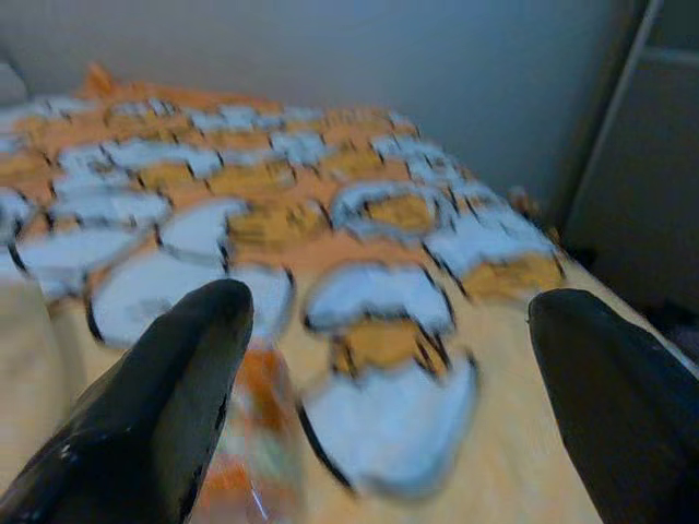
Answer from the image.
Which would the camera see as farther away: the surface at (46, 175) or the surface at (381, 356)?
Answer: the surface at (46, 175)
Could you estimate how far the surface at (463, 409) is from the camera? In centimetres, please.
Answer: 31.1 cm
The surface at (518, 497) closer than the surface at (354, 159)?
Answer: yes
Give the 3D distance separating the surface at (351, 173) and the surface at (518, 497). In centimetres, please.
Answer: 54.0 cm
